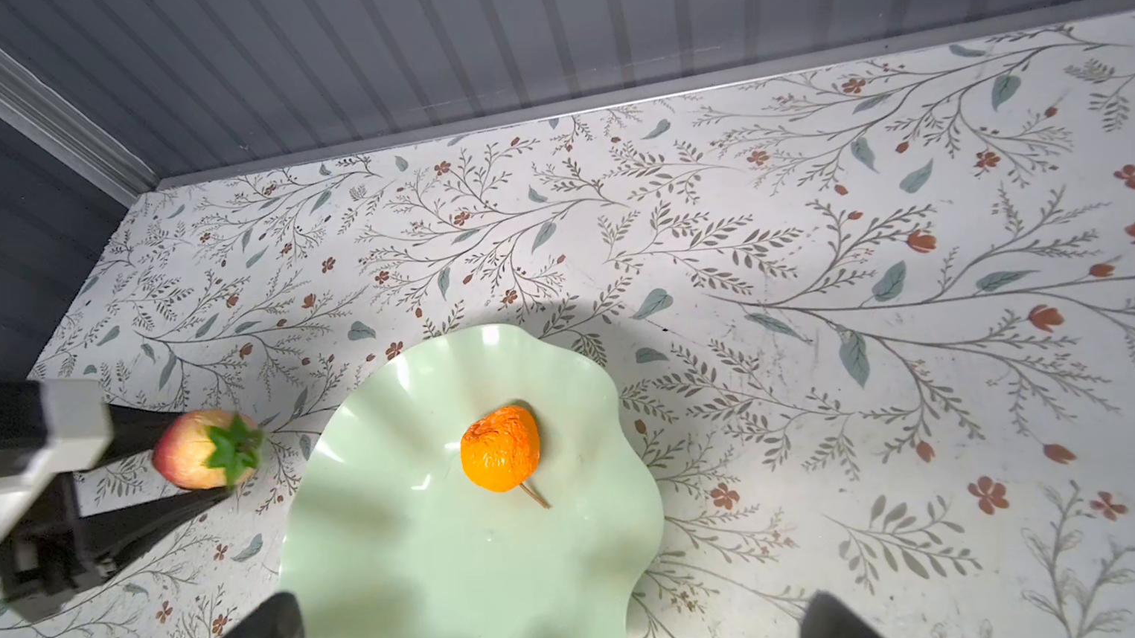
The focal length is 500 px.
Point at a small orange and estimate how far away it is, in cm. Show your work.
Location: (502, 439)
Opposite edges: (465, 472), (538, 431)
Span in the image = sqrt((538 - 465)**2 + (472 - 431)**2) = 84 px
Actual span ~ 4.9 cm
Distance from the camera = focal length * actual span / span in the image = 500 * 4.9 / 84 = 29.2 cm
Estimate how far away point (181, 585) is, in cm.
38.5
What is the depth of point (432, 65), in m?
0.517
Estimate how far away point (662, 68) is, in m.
0.484
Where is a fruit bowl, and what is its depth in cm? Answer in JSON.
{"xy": [462, 591], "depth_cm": 31.3}
